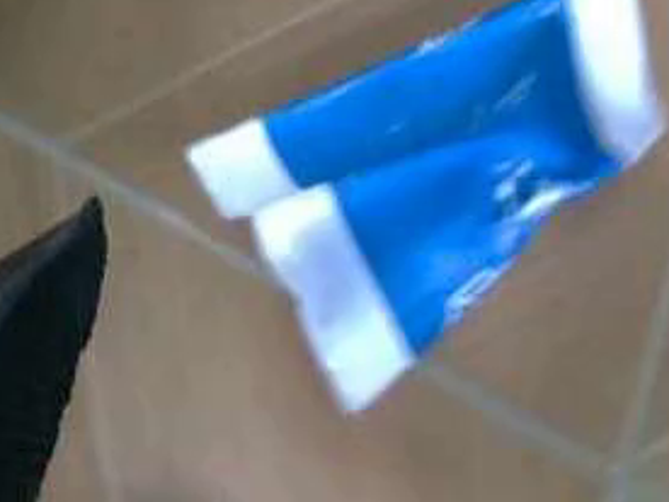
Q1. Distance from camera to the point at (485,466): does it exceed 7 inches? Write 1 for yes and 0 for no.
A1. 1

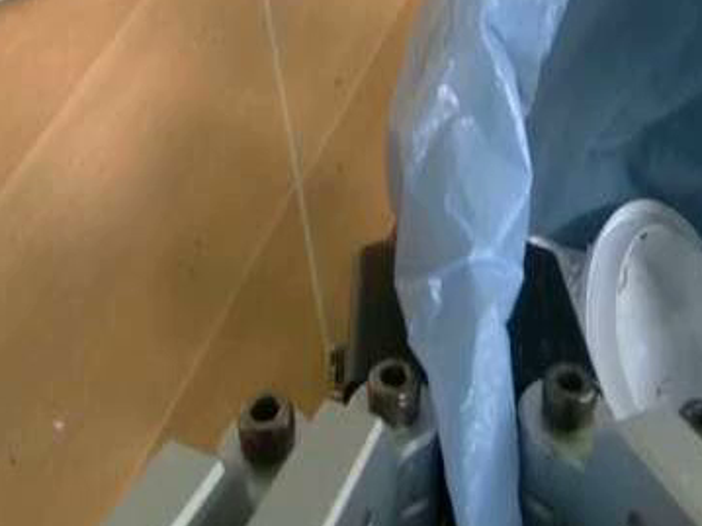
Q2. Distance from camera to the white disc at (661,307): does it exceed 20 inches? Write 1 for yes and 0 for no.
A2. 0

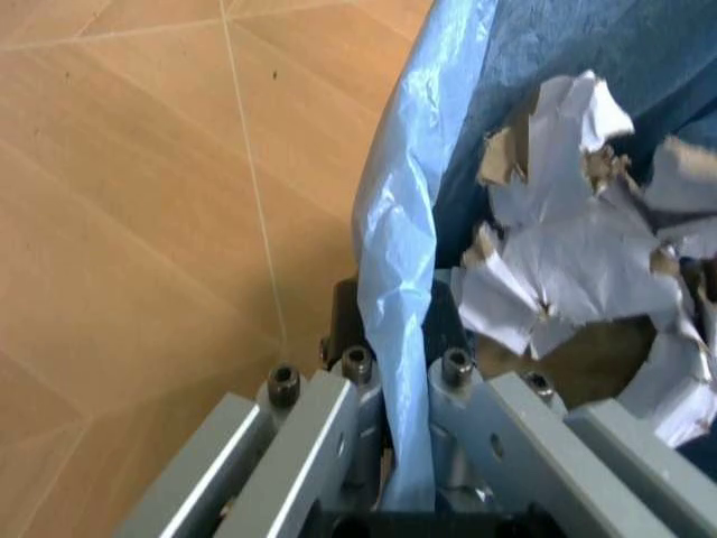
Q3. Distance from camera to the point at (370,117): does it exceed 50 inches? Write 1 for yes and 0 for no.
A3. 0

